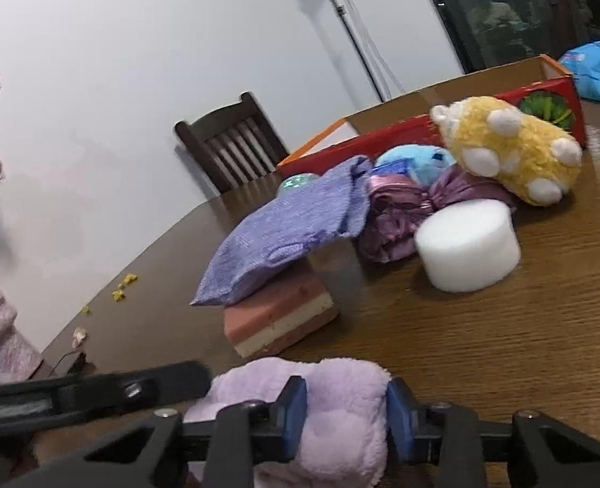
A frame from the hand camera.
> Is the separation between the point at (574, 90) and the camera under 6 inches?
Nope
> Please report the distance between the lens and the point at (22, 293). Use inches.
27.4 inches
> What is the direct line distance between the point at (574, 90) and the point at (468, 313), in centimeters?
25.2 centimeters
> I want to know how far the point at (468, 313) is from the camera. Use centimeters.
19.8 centimeters
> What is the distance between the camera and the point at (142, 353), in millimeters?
382 millimeters
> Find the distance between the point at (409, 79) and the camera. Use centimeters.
183.5 centimeters
